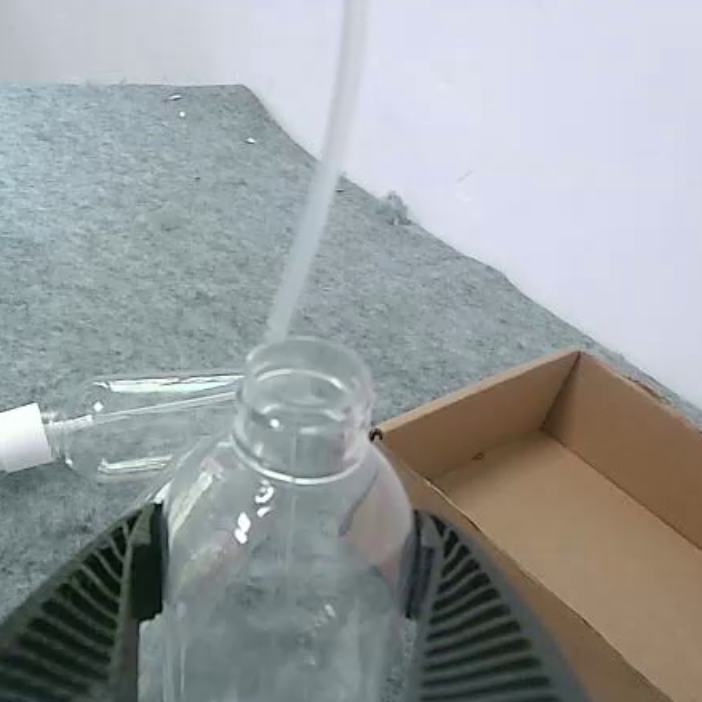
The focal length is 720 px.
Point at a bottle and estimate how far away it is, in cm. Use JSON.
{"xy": [288, 515], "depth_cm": 11.7}
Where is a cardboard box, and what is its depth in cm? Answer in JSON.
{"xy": [637, 536], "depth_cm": 34.0}
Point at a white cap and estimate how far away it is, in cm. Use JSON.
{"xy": [8, 443], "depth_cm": 26.5}
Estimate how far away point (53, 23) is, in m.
0.982
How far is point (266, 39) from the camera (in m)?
0.690
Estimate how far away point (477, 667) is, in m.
0.093
